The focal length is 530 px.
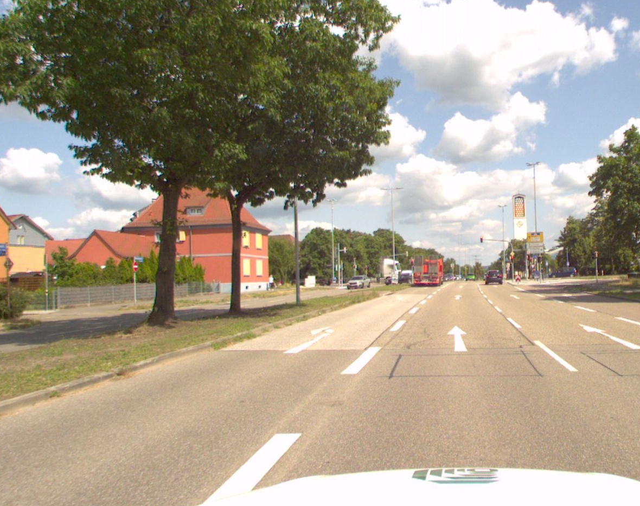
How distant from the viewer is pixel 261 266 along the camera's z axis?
2247 inches

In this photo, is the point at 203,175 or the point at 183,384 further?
the point at 203,175

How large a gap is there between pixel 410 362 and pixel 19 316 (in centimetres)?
2216

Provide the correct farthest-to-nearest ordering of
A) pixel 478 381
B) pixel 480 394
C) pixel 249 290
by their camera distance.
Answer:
pixel 249 290 → pixel 478 381 → pixel 480 394

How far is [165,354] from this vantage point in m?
10.4

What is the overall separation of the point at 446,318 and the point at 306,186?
732 centimetres

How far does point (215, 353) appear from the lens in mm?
11165

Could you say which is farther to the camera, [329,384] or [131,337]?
[131,337]

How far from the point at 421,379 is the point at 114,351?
639cm

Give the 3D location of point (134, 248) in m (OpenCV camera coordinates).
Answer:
(-15.20, -0.31, 51.11)

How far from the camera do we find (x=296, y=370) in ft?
28.5

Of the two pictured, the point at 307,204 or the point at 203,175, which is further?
the point at 307,204

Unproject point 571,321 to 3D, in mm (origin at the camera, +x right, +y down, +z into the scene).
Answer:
(7728, 2070, 14847)

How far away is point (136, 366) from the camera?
941 cm

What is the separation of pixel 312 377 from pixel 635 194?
31.1 m

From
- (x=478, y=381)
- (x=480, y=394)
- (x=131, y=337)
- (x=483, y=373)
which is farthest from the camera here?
(x=131, y=337)

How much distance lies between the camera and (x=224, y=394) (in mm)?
7165

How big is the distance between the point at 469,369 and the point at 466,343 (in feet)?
9.95

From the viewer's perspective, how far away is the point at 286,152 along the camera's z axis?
15.9m

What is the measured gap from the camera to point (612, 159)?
33.6m

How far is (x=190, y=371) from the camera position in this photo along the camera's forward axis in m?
9.10

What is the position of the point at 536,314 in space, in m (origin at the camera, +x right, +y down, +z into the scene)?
(7.76, 2.18, 17.61)

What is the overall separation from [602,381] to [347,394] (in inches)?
137
